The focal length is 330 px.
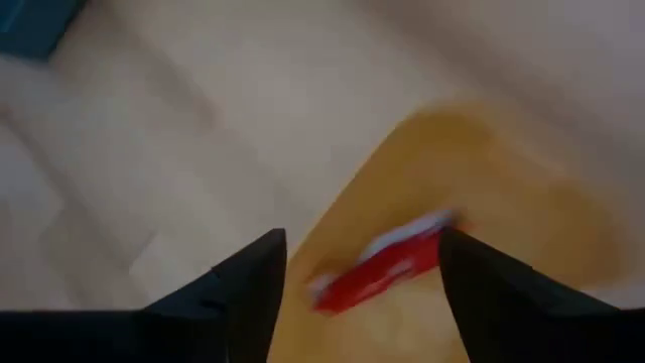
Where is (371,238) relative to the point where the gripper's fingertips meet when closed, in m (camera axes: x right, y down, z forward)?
(0.016, 0.013, 0.082)

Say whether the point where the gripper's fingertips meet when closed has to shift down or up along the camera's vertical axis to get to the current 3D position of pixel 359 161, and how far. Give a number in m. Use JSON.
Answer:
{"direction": "up", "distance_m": 0.032}

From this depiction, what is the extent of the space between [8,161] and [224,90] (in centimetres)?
21.0

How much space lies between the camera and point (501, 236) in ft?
0.577

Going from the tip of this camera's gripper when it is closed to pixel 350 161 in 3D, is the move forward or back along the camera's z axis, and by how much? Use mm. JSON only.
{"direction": "forward", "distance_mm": 89}

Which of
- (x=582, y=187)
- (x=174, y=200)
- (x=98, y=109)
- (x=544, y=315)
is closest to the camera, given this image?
(x=544, y=315)

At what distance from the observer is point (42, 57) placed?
256mm

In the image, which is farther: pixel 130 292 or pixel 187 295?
pixel 130 292

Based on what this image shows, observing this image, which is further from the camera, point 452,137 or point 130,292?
point 130,292

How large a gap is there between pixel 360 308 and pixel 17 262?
284 millimetres

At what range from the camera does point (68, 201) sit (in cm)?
25.6

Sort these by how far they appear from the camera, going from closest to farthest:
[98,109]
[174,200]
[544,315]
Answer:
[544,315], [174,200], [98,109]

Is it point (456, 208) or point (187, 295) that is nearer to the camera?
point (187, 295)

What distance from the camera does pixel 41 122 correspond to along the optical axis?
26.6 centimetres

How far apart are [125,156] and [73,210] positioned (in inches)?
2.54

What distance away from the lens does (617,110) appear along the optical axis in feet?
0.540

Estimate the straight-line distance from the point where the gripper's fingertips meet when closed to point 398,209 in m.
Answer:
0.086

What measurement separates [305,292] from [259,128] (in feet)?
0.356

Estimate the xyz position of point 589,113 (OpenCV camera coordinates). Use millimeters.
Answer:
(136, -37, 168)

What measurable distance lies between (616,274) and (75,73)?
0.383m

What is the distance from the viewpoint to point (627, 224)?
16.2 cm

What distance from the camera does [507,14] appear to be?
179 millimetres

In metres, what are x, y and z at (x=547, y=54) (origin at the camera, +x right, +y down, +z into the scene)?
(0.118, -0.069, 0.174)

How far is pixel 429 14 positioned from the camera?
0.190 meters

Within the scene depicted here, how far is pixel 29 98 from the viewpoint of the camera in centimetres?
27.0

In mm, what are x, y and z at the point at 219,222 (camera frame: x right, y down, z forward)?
(-72, 26, 220)
